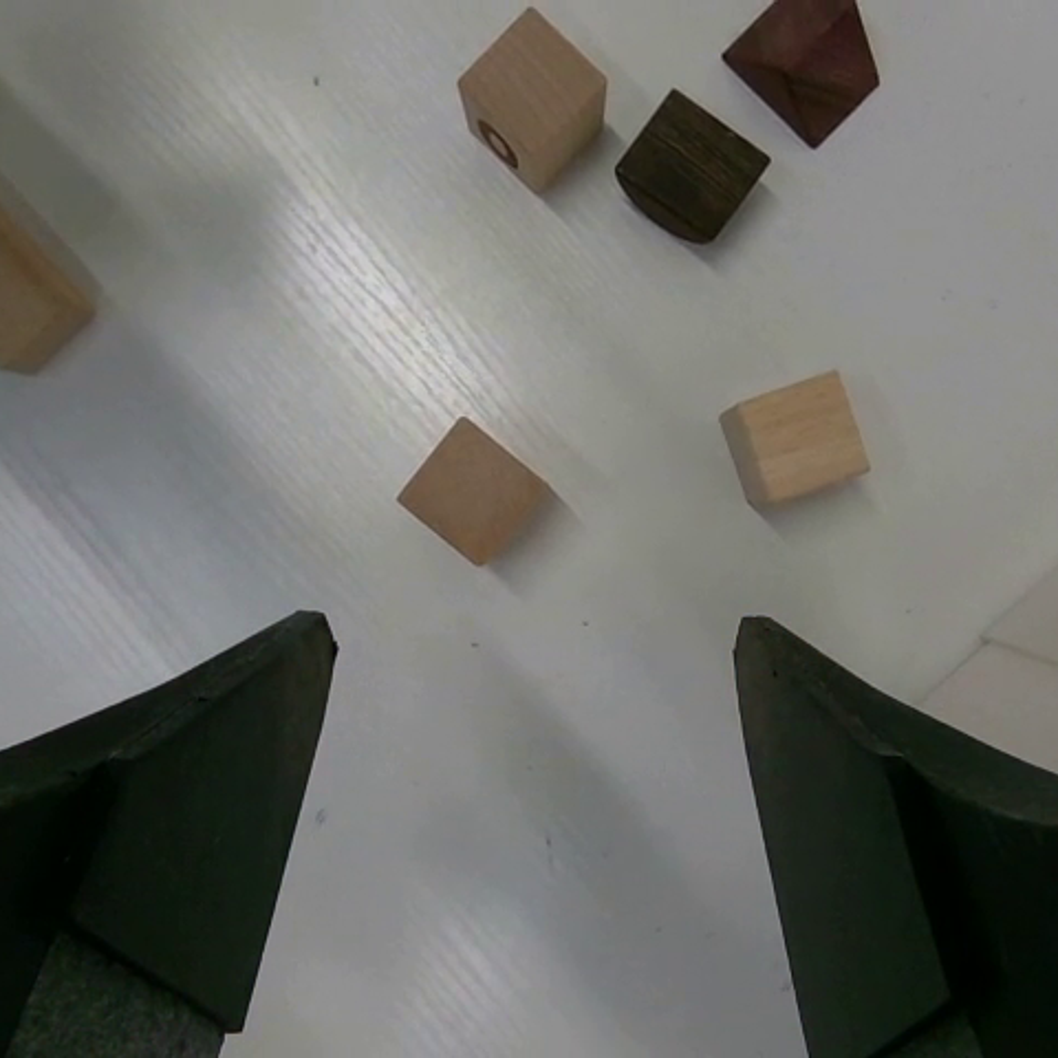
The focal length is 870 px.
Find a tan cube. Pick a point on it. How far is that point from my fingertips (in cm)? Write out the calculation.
Where the fingertips would meet: at (529, 634), depth ≈ 14.9 cm
Tan cube: at (532, 93), depth ≈ 23.7 cm
Ahead = object depth - fingertip depth = 23.7 - 14.9 = 8.8 cm
Right of the fingertips ≈ -0.3 cm
Down from the fingertips ≈ -13.7 cm
Total distance = sqrt(ahead^2 + right^2 + down^2) = sqrt(8.8^2 + (-0.3)^2 + (-13.7)^2) = 16.3 cm
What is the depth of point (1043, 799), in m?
0.072
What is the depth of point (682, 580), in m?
0.266
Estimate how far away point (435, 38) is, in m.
0.264
